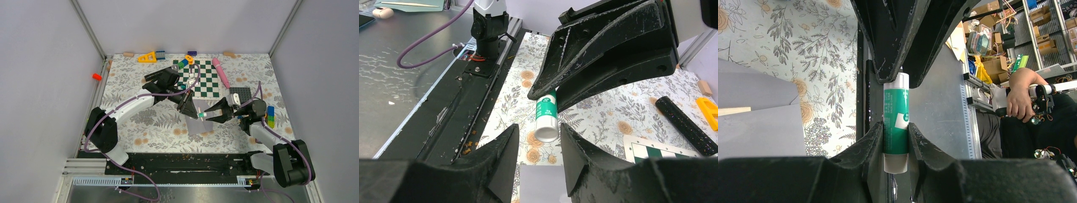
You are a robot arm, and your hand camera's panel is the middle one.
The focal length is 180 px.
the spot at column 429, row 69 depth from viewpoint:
48.3 centimetres
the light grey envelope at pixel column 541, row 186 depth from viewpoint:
33.7 centimetres
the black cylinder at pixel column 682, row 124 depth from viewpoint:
47.9 centimetres
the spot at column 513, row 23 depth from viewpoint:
74.3 centimetres
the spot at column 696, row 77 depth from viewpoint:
71.7 centimetres
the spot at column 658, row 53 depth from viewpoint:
15.1 centimetres
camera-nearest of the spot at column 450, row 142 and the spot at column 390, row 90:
the spot at column 450, row 142
